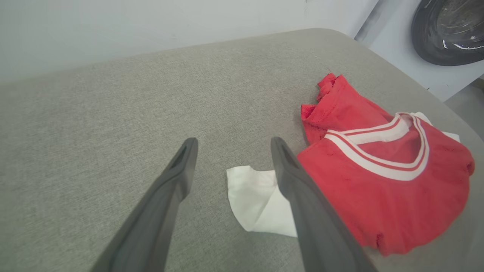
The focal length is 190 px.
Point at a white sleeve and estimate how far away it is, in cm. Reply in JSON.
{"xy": [257, 200], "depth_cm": 17.5}
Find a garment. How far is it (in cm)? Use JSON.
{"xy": [382, 173], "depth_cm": 18.0}
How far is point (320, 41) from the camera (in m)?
0.456
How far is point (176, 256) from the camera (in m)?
0.144
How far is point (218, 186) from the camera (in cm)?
18.2
